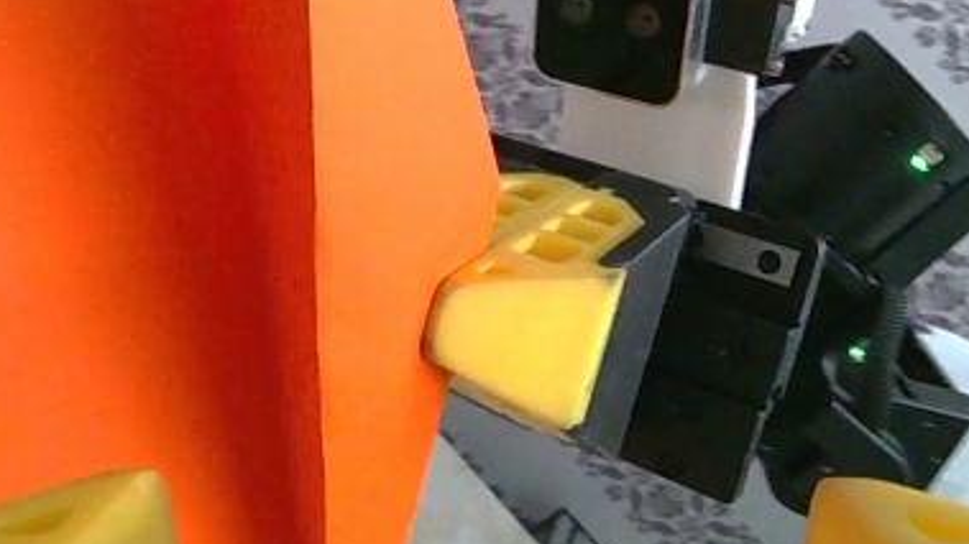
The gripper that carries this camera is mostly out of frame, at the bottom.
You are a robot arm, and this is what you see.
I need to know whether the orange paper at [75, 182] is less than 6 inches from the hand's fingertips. Yep
